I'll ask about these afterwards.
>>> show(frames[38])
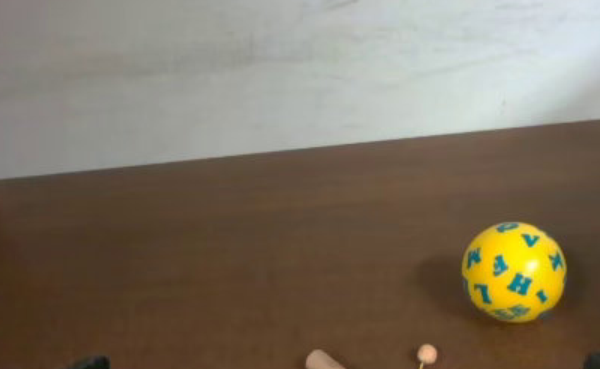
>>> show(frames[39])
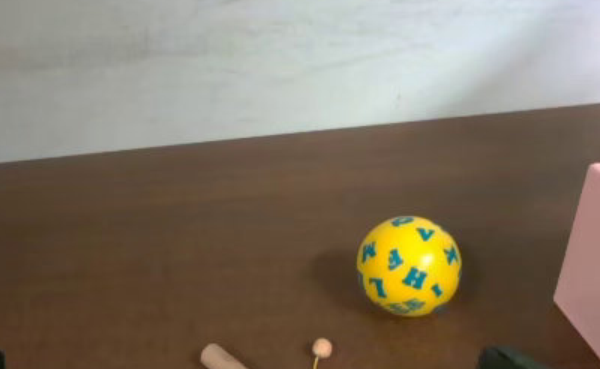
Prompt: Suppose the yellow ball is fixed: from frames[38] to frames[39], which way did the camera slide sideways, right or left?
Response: right

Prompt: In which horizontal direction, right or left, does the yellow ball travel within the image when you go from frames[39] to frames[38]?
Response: right

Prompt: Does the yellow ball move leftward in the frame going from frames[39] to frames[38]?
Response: no

